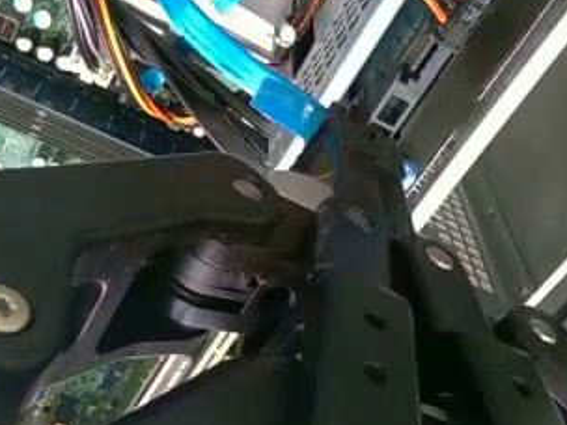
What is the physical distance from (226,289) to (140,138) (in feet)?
0.757

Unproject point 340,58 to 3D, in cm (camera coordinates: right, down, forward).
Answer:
(1.5, -4.1, 19.9)

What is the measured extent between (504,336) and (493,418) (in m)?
0.031

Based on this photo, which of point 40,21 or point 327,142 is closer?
point 327,142

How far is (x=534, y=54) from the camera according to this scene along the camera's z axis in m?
0.182

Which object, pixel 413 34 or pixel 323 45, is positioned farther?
pixel 323 45

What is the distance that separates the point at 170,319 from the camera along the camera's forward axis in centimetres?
10.7

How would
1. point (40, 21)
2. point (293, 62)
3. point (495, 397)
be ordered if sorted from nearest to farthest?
point (495, 397)
point (293, 62)
point (40, 21)

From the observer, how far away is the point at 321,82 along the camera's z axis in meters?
0.209

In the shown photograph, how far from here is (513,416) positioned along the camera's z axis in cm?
8.5

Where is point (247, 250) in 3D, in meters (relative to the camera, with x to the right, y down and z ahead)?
(-0.005, 0.006, 0.107)

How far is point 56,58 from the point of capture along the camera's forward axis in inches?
12.54

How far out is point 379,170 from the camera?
0.480 ft

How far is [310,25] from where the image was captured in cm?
25.4

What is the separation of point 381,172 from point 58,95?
21.1 cm

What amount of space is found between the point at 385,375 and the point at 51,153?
0.997 ft

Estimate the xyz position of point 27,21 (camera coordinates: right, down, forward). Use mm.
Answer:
(-109, -81, 316)

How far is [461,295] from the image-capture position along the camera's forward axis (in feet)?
0.383

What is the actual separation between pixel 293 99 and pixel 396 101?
0.042 metres

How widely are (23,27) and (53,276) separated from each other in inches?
10.55

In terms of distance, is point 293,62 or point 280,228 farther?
point 293,62

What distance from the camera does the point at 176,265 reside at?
0.106m

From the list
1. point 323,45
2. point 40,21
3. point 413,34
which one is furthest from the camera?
point 40,21
